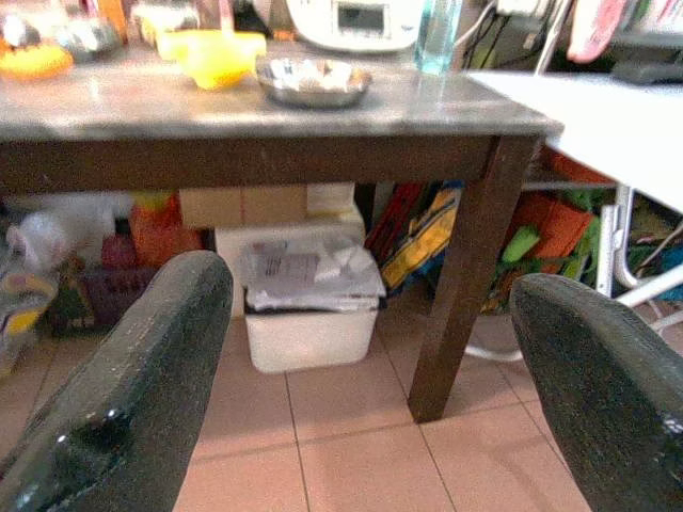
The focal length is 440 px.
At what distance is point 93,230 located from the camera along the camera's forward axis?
1032mm

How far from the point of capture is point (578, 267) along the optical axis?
1115 mm

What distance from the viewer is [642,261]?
1.209 m

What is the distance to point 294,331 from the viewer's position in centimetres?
96.8

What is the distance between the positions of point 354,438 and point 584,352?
3.044 ft

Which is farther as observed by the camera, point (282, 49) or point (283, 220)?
point (283, 220)

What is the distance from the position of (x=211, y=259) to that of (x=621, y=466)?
3.30 inches

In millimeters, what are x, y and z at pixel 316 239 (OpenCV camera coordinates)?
(-71, -41, 1074)

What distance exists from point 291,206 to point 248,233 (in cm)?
12.3

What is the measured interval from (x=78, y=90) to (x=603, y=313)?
0.585 m

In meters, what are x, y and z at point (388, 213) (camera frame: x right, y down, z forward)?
(0.122, -0.117, 1.212)

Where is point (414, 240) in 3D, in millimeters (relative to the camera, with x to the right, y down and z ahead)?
(158, -35, 988)

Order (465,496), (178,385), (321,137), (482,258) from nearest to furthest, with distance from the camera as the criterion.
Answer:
(178,385)
(321,137)
(482,258)
(465,496)

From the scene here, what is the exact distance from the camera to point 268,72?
542 mm

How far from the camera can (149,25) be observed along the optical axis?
2.311 feet

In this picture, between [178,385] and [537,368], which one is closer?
[178,385]

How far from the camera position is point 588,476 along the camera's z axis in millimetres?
75

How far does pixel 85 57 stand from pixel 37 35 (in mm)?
56

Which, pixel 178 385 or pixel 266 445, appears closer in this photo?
pixel 178 385

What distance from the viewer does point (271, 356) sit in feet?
3.330

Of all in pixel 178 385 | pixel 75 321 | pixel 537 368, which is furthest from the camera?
pixel 75 321

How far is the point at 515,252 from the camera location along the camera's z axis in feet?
3.422

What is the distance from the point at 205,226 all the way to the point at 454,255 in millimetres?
595
